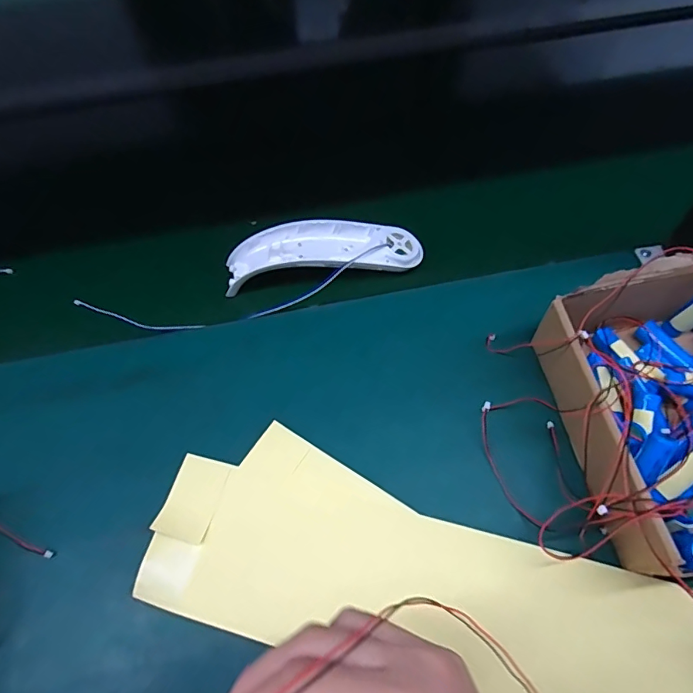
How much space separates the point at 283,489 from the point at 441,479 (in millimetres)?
133

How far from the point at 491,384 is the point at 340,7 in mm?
1435

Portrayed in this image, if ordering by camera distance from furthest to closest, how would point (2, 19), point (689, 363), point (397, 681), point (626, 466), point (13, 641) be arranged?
point (2, 19) > point (689, 363) > point (13, 641) > point (626, 466) > point (397, 681)

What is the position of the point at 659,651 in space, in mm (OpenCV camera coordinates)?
(211, 206, 316)

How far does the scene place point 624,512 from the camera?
0.980 feet

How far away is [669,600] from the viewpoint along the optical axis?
0.32m

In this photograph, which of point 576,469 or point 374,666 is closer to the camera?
point 374,666

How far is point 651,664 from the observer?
0.32 meters

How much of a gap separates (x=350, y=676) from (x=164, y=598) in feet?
0.78

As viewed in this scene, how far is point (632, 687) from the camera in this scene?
312mm

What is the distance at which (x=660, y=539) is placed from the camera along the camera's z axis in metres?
0.29

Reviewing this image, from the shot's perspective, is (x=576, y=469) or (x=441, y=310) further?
(x=441, y=310)

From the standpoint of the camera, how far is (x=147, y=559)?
0.35 m

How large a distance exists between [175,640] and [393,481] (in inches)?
7.90

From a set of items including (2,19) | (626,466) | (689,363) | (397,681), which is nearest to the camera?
(397,681)

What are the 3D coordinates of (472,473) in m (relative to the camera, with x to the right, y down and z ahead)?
(0.106, 0.106, 0.391)

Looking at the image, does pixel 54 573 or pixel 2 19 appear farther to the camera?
pixel 2 19

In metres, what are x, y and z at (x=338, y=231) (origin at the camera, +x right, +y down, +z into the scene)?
(-0.008, -0.117, 0.477)

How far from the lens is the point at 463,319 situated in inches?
17.43

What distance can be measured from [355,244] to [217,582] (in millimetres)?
329

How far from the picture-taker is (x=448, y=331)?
17.43 inches

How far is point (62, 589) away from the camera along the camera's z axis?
0.36 metres

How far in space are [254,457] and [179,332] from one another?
6.45 inches
